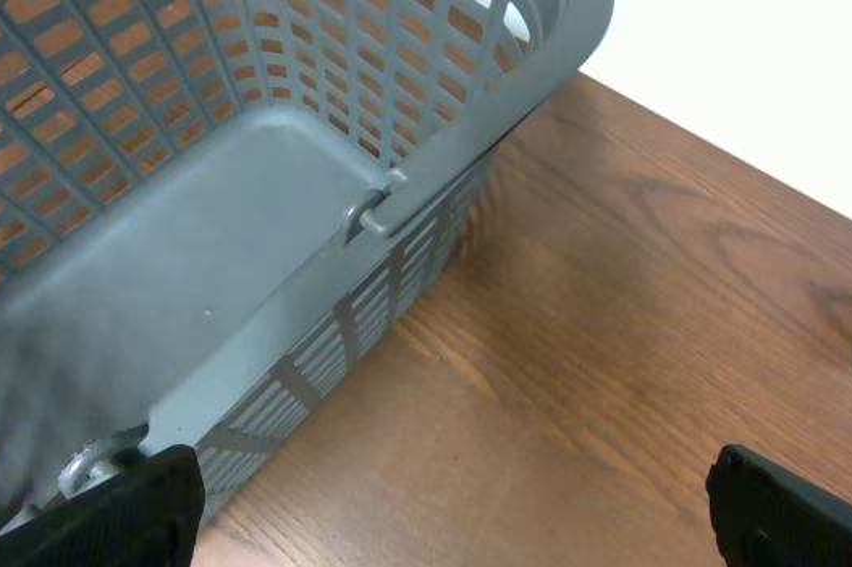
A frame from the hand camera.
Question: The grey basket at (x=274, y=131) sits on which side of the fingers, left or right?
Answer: My answer: left.

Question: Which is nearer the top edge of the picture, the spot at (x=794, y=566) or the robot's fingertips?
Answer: The robot's fingertips are closer to the top edge than the spot at (x=794, y=566).

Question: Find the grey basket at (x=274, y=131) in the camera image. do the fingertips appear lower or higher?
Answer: In the camera image, the fingertips appear lower than the grey basket at (x=274, y=131).

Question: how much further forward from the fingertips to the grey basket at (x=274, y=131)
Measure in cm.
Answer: Roughly 41.3 centimeters ahead of the tips.

